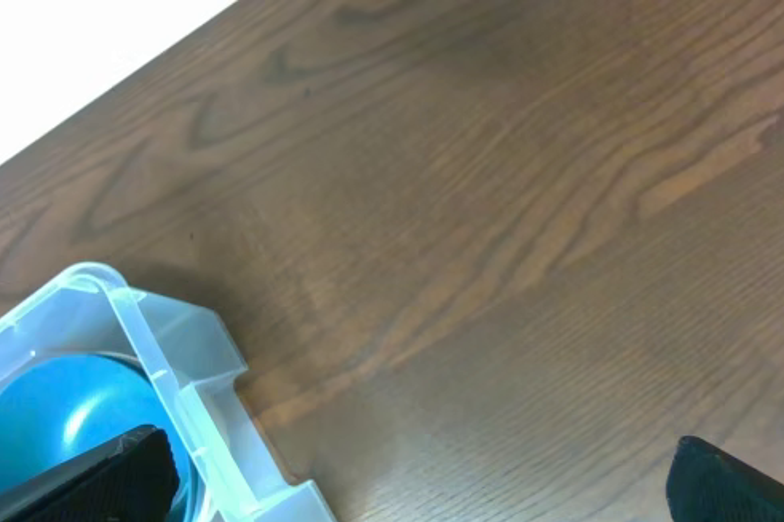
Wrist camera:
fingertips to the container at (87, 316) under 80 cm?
yes

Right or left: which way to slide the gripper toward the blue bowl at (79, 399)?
left

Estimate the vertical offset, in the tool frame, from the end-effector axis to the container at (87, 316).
down by 9.4 cm

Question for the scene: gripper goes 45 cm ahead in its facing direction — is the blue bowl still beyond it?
no

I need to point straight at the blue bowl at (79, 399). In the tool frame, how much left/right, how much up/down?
left by 25.6 cm, down by 17.0 cm

